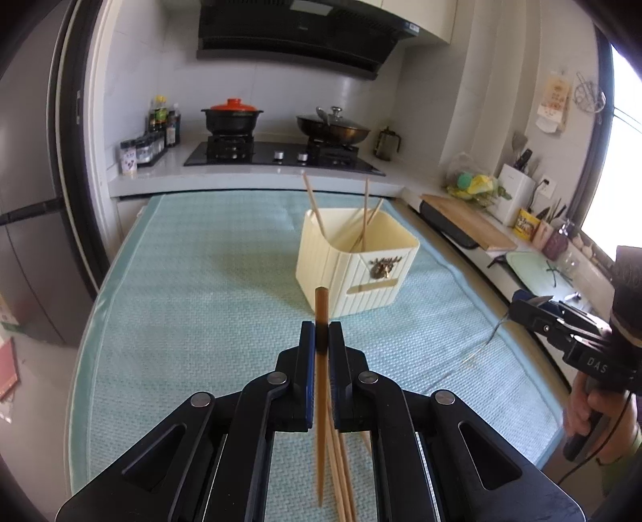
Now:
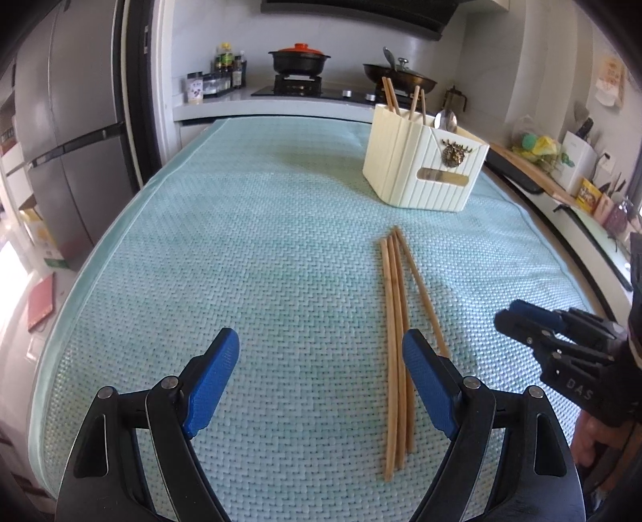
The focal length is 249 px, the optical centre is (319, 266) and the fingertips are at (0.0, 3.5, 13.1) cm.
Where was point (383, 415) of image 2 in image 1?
[332, 504]
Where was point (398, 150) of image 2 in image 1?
[328, 274]
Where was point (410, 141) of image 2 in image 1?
[340, 270]
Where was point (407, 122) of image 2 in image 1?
[335, 252]
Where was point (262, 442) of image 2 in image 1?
out of view
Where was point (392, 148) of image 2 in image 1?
[322, 270]
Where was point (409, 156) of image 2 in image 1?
[339, 282]
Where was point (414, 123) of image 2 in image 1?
[342, 254]
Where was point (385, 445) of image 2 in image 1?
[338, 520]
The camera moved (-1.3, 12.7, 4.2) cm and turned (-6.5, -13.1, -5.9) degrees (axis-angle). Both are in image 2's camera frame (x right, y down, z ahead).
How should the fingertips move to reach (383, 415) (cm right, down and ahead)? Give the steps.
Same point in image 1: (332, 504)
Lens distortion: too large to triangulate
Depth by eye ≈ 14.2 cm
Right of the camera ≈ 4.4 cm
Down from the camera ≈ 10.1 cm
From the fingertips = (right, down, depth) - fingertips = (4.4, 10.1, 14.2) - (0.0, 3.5, 13.1) = (4.4, 6.6, 1.1) cm
Between the fingers? no
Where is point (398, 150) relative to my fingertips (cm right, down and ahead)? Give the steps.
Same point in image 1: (328, 274)
Lens distortion: too large to triangulate
Depth by eye ≈ 28.0 cm
Right of the camera ≈ 10.1 cm
Down from the camera ≈ -14.6 cm
From the fingertips = (right, down, depth) - fingertips = (10.1, -14.6, 28.0) - (0.0, 3.5, 13.1) = (10.1, -18.1, 14.9) cm
Between the fingers? no
